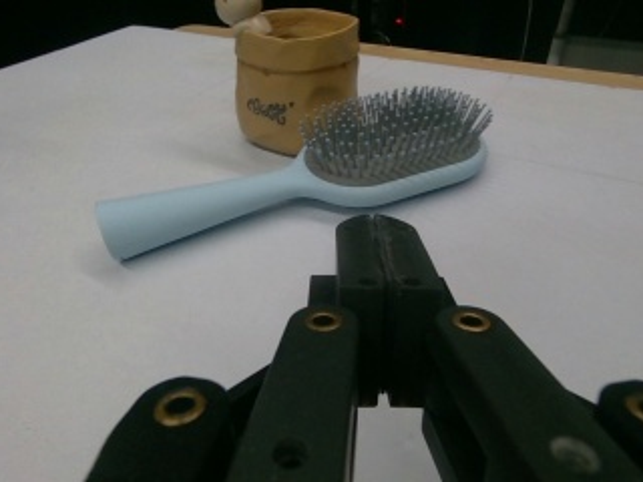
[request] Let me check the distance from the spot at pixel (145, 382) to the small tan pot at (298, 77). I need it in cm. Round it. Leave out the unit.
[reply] 18
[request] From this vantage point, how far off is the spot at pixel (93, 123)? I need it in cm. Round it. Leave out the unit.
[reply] 36
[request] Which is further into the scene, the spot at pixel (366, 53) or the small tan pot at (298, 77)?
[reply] spot at pixel (366, 53)
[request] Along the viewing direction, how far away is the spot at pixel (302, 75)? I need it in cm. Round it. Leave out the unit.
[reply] 25
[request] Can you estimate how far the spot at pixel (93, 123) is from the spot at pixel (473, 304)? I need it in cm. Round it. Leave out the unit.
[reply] 33
